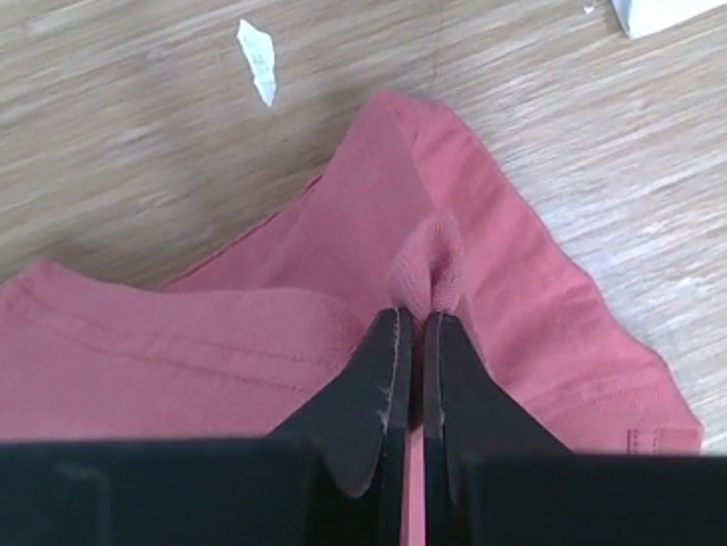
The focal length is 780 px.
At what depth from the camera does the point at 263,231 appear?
26.5cm

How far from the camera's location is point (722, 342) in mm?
285

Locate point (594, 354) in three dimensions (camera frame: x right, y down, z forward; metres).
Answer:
(0.081, 0.028, 0.267)

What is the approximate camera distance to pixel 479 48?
26.8 cm

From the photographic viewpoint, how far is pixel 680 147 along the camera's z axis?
0.903 ft

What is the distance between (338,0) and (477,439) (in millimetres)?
212

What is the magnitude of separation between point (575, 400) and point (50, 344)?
0.174 metres

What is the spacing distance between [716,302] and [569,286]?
6.4cm

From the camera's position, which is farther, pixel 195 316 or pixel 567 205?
pixel 567 205

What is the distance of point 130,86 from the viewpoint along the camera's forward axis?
0.267m

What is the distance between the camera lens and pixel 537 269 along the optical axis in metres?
0.267

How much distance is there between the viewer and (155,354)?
0.784 feet

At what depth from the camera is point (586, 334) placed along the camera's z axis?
267 millimetres

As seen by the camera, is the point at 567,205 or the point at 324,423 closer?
the point at 324,423

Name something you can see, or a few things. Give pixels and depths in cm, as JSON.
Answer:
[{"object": "white scrap", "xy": [257, 60], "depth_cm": 26.7}]

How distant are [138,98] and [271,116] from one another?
0.045m

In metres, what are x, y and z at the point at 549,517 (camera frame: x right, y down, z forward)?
(0.008, 0.010, 0.033)

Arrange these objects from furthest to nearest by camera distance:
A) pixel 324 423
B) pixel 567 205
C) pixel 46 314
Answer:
pixel 567 205 → pixel 46 314 → pixel 324 423
